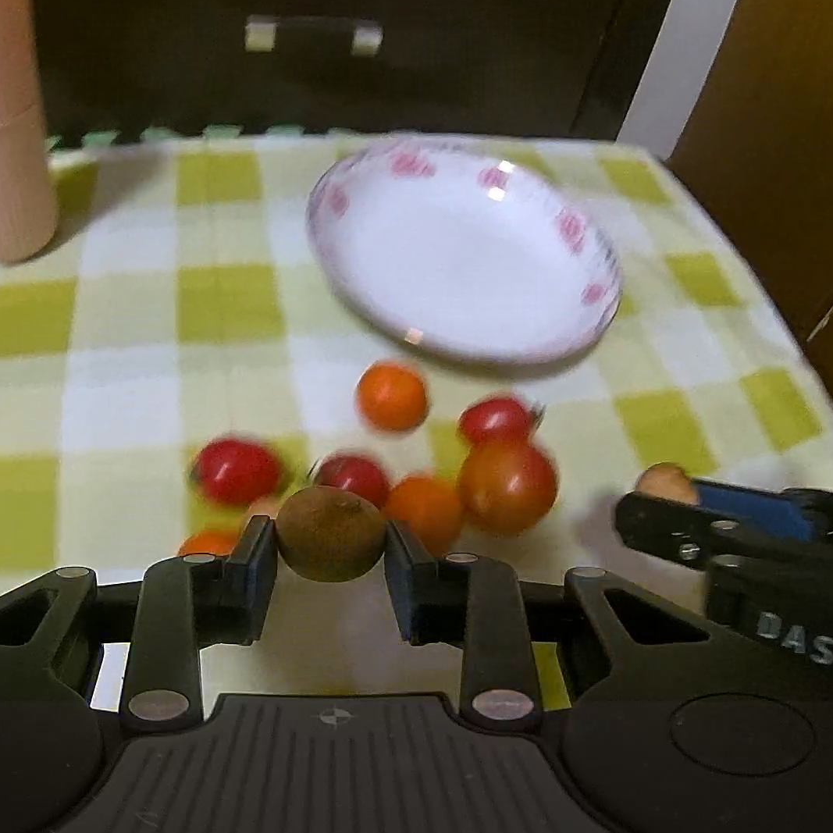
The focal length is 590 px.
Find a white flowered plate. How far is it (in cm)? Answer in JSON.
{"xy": [446, 242], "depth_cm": 34.1}
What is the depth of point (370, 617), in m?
0.218
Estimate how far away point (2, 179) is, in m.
0.251
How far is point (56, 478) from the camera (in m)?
0.231
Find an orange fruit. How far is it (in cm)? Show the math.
Pixel: (424, 503)
Opposite edges: (398, 483), (458, 533)
Size in pixels = √((458 − 398)² + (533 − 483)²) = 78 px
Physical size ≈ 3.2 cm
Depth = focal length × physical size ÷ size in pixels = 590 × 3.2 ÷ 78 = 24.2 cm
